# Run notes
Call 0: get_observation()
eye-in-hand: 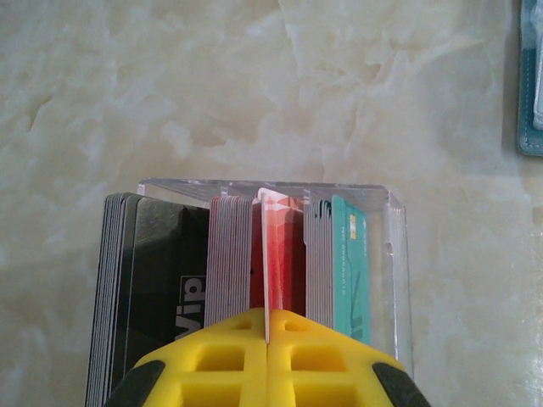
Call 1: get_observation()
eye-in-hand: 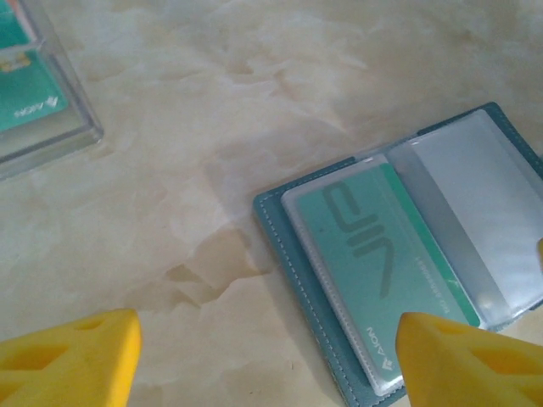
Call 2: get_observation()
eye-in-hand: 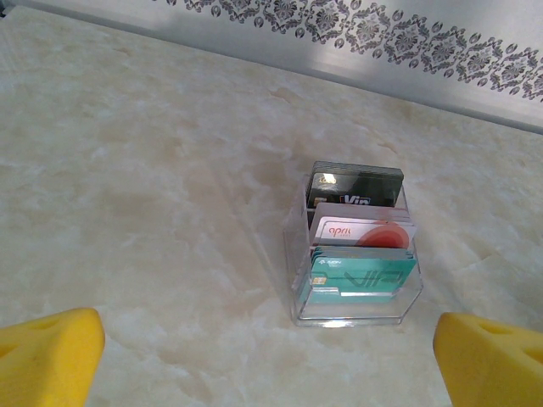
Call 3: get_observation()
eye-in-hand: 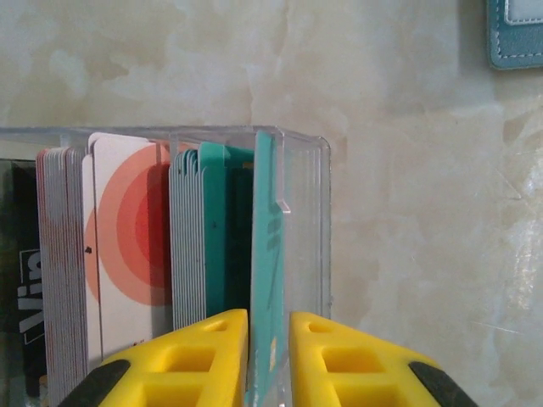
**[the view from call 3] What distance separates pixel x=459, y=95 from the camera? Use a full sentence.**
Measured from the camera, pixel x=459, y=95 is 13.9 centimetres away.

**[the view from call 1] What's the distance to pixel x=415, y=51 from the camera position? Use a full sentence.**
The picture puts pixel x=415, y=51 at a depth of 20.9 centimetres.

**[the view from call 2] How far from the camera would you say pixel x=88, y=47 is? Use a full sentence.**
Pixel x=88, y=47 is at a depth of 41.9 centimetres.

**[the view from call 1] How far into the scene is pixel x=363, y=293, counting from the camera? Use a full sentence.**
Relative to the camera, pixel x=363, y=293 sits at a depth of 14.4 centimetres.

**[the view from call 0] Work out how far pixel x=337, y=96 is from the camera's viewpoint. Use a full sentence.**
Pixel x=337, y=96 is at a depth of 19.5 centimetres.

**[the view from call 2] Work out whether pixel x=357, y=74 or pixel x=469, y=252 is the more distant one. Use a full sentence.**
Comparing pixel x=469, y=252 and pixel x=357, y=74, the more distant object is pixel x=357, y=74.

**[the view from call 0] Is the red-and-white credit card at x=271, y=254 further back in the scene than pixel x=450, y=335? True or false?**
False

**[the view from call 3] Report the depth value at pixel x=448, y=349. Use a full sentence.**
The depth of pixel x=448, y=349 is 14.6 centimetres.

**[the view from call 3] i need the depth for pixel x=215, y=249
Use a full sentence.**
The camera sees pixel x=215, y=249 at a depth of 10.2 centimetres.

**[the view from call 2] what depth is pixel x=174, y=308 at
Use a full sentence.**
The camera sees pixel x=174, y=308 at a depth of 27.1 centimetres.

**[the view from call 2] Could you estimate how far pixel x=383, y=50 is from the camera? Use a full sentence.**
The distance from the camera to pixel x=383, y=50 comes out to 48.2 centimetres.

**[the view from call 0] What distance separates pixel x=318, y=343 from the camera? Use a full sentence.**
Pixel x=318, y=343 lies at roughly 7.1 centimetres from the camera.

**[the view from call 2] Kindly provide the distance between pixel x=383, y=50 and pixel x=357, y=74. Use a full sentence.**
From pixel x=383, y=50 to pixel x=357, y=74 it is 4.9 centimetres.

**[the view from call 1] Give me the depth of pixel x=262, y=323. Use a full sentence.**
Looking through the camera, pixel x=262, y=323 is about 14.3 centimetres away.

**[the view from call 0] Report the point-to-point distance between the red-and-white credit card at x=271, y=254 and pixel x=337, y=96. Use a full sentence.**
The actual distance between the red-and-white credit card at x=271, y=254 and pixel x=337, y=96 is close to 12.4 centimetres.

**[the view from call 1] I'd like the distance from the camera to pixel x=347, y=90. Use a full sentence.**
From where the picture was taken, pixel x=347, y=90 is about 19.1 centimetres away.

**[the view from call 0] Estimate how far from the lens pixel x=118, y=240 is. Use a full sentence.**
Along the camera's viewing axis, pixel x=118, y=240 is 11.5 centimetres out.

